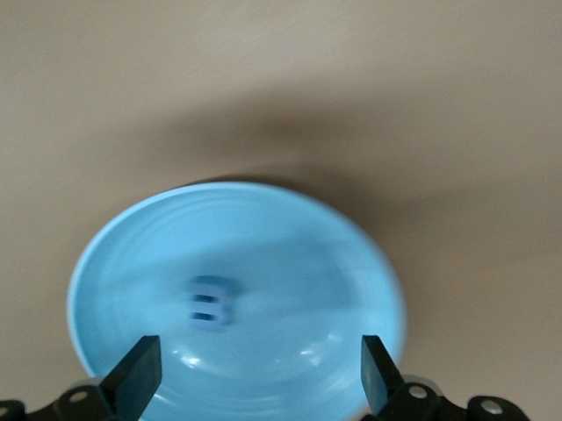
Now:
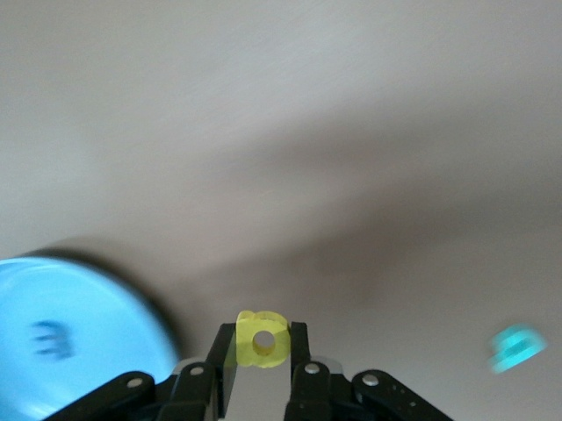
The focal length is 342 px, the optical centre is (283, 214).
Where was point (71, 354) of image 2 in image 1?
[234, 323]
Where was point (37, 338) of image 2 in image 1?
[191, 301]
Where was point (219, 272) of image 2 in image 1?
[469, 223]
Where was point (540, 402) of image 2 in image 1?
out of view
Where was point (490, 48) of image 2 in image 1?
out of view
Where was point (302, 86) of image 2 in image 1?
out of view
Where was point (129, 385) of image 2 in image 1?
on the gripper
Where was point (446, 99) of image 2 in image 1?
out of view
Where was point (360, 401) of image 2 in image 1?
on the gripper
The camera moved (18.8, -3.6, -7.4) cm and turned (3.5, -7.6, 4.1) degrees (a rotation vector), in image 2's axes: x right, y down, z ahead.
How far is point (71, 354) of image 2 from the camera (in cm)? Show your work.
Match in image 1: (234, 323)
Lens distortion: small
With the camera's turn undone = (234, 323) rotated by (-3.5, 7.6, -4.1) degrees = (288, 347)
Parallax in x = 288 - 71 = 217 px
Pixels from centre = 288 - 283 = 5 px
Depth = (focal length * move right - pixels from centre * move ahead) / parallax = (342 * 18.8 - 5 * (-7.4)) / 217 = (6429.6 - (-37)) / 217 = 6466.6 / 217 = 29.8 cm
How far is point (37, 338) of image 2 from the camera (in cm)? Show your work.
Match in image 1: (191, 301)
Lens distortion: small
With the camera's turn undone = (191, 301) rotated by (-3.5, 7.6, -4.1) degrees = (244, 326)
Parallax in x = 244 - 37 = 207 px
Pixels from centre = 244 - 283 = -39 px
Depth = (focal length * move right - pixels from centre * move ahead) / parallax = (342 * 18.8 - (-39) * (-7.4)) / 207 = (6429.6 - 288.6) / 207 = 6141 / 207 = 29.7 cm
